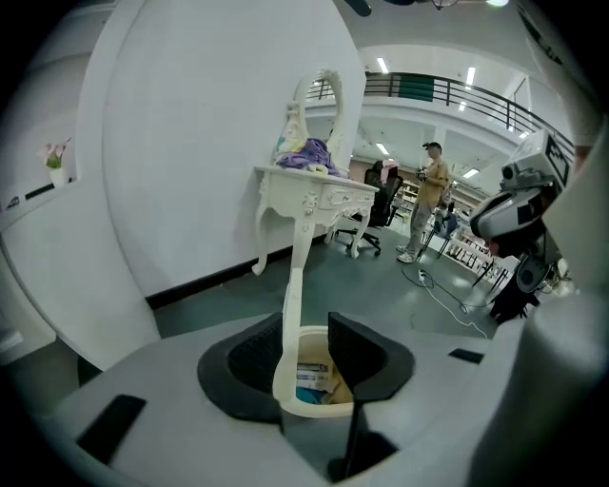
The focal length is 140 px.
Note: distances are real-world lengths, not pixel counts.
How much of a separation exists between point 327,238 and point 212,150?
1438 mm

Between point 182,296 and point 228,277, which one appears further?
point 228,277

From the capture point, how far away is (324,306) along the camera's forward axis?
911 millimetres

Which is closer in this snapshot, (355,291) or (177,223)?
(177,223)

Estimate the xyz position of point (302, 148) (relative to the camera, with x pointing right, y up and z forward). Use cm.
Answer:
(-1.3, 47.5, 64.8)

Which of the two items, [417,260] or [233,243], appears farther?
[417,260]

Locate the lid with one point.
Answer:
(288, 328)

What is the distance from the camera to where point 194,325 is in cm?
59.8

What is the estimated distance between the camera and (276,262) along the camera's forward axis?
125.6 centimetres

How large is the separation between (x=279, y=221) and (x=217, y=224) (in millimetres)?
474

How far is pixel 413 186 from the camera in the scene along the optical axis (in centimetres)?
416.5

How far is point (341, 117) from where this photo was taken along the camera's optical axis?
39.70 inches

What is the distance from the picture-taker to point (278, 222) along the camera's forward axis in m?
1.101

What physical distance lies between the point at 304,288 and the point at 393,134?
483.4 centimetres

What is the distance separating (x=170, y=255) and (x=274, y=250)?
2.506 feet

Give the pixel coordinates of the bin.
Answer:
(314, 403)

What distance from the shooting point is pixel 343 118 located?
1027mm

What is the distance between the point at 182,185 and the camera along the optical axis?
508 millimetres

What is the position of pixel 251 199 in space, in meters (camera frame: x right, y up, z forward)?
(-0.323, 0.268, 0.828)
